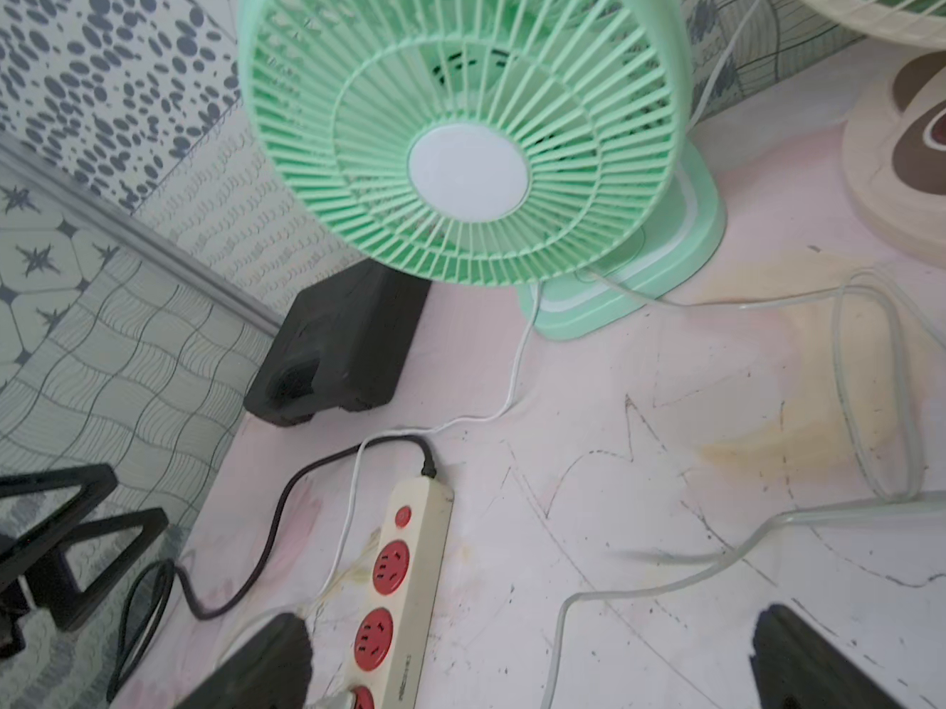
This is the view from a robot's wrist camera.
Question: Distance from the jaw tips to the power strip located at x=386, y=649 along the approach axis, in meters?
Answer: Approx. 0.150 m.

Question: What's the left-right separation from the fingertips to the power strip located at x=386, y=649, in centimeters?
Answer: Approximately 9.7 cm left.

